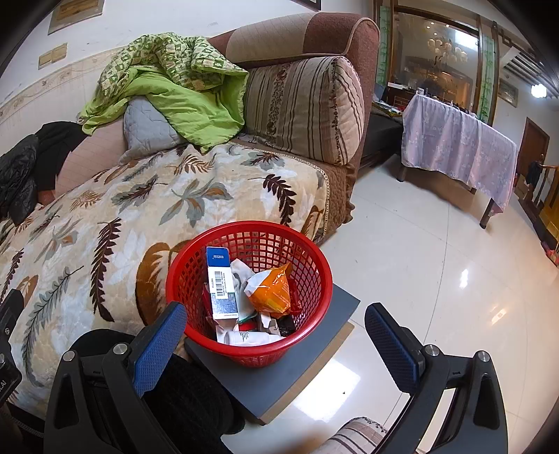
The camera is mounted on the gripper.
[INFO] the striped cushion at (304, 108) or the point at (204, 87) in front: The striped cushion at (304, 108)
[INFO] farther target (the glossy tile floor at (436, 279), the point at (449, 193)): The point at (449, 193)
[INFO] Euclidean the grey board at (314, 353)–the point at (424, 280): 0.73 m
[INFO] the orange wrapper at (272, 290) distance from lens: 0.28 m
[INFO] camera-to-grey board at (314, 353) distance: 0.35 m
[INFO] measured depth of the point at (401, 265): 0.85 m
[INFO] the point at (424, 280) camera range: 0.78 m
